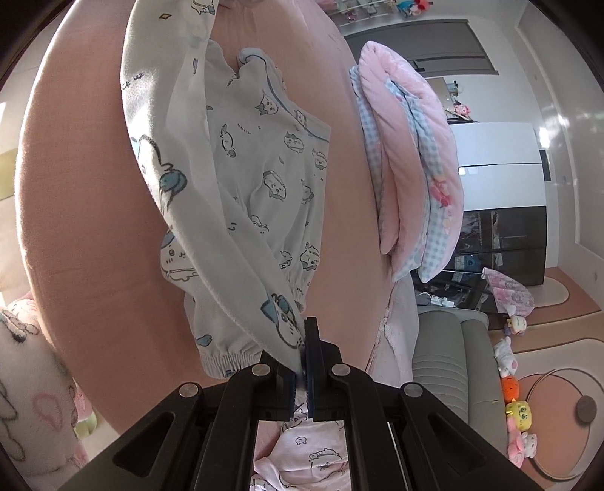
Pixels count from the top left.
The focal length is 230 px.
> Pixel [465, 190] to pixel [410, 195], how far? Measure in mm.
1422
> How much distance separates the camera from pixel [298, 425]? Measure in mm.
212
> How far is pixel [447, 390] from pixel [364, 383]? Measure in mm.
1049
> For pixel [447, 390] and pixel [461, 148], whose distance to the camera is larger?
pixel [461, 148]
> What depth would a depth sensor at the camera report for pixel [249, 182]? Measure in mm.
211
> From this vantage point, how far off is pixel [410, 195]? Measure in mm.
671
